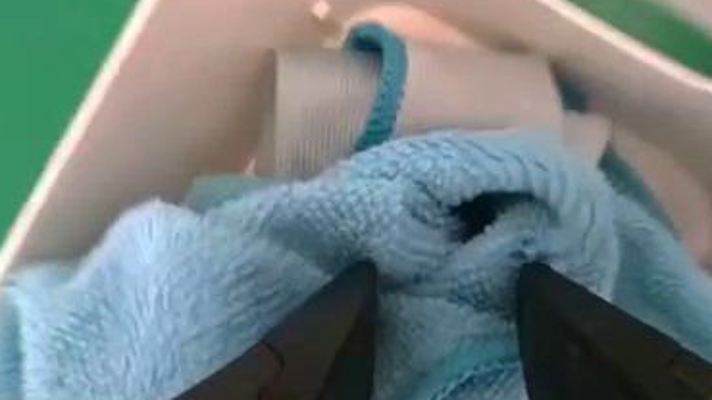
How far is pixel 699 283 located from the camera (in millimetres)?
110

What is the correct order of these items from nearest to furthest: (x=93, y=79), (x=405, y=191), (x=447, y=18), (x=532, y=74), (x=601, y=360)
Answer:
(x=601, y=360) < (x=405, y=191) < (x=532, y=74) < (x=447, y=18) < (x=93, y=79)

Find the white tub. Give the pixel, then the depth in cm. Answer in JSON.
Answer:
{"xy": [231, 6], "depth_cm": 12.9}

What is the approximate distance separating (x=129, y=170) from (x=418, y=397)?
0.236 ft

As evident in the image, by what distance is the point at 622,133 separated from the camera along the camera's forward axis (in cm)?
16.1

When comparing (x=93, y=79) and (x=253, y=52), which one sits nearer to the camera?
(x=253, y=52)

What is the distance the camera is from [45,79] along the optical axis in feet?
0.639

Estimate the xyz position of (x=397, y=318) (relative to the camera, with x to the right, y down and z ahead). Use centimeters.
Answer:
(0.7, 2.0, 10.4)

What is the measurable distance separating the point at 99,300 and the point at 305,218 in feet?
0.118

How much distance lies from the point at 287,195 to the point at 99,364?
0.040m

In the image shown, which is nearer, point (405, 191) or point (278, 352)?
point (278, 352)

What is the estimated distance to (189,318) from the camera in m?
0.096

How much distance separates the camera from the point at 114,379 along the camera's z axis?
97 millimetres

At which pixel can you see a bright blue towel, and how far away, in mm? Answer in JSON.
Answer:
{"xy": [326, 235], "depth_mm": 101}

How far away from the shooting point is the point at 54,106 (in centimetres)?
19.4

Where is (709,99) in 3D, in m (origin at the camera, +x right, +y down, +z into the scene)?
(0.073, -0.021, 0.126)

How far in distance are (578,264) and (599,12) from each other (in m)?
0.096

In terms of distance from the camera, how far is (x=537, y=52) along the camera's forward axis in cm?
14.9

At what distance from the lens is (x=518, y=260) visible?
0.337 feet
